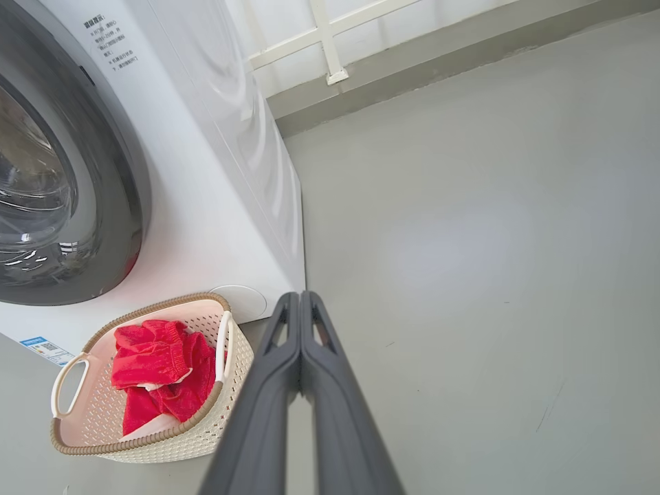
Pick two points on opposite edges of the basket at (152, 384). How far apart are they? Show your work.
Physical size ≈ 23.5 cm
Endpoints: (152, 305), (152, 462)
Apparent size = 462 − 305 = 157 px
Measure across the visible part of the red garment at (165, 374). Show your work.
Physical size ≈ 14.7 cm
Endpoints: (154, 320), (174, 416)
Apparent size = √((174 − 154)² + (416 − 320)²) = 98 px
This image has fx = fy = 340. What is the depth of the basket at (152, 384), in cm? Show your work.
Depth = focal length × physical size / apparent size = 340 × 23.5 / 157 = 50.9 cm
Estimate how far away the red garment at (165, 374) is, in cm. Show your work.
Depth = focal length × physical size / apparent size = 340 × 14.7 / 98 = 51.0 cm
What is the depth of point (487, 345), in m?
0.446
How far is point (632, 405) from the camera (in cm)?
34.1
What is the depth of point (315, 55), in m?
1.172
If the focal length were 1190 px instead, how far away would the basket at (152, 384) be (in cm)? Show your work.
Depth = focal length × physical size / apparent size = 1190 × 23.5 / 157 = 178.1 cm
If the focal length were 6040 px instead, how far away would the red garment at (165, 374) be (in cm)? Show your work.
Depth = focal length × physical size / apparent size = 6040 × 14.7 / 98 = 906.0 cm
